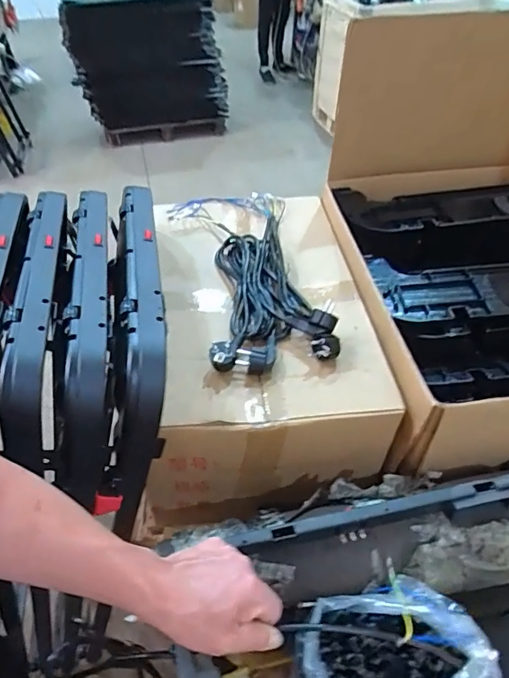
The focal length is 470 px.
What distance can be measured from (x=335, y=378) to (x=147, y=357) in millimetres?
247

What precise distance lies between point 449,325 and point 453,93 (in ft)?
1.40

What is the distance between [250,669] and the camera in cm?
60.9

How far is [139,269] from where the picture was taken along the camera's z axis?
615 millimetres

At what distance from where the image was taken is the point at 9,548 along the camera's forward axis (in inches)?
13.26

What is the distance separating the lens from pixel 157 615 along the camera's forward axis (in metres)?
0.39

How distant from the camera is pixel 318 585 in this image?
0.52 m

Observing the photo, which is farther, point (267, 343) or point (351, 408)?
point (267, 343)

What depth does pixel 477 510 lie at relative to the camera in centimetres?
55.5

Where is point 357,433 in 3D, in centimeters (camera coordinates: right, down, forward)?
(12.8, 12.4, 60.4)

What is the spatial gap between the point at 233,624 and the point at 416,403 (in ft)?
1.06

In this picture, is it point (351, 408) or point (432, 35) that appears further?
point (432, 35)

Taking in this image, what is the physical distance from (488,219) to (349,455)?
49.7cm

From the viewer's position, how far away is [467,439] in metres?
0.60

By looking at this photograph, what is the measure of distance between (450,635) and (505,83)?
2.800ft

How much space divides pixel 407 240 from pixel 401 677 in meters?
0.64

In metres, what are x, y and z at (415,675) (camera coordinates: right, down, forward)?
(0.160, 0.340, 0.464)

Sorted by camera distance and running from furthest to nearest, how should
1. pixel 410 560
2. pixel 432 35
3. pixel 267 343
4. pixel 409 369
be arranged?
pixel 432 35 > pixel 267 343 > pixel 409 369 > pixel 410 560

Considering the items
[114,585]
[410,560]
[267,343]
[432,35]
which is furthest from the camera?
[432,35]

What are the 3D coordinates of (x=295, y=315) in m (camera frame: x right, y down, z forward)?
(0.055, -0.029, 0.686)

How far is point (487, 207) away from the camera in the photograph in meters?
0.89

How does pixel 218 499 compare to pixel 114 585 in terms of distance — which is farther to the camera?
pixel 218 499

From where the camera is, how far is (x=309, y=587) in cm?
52.1
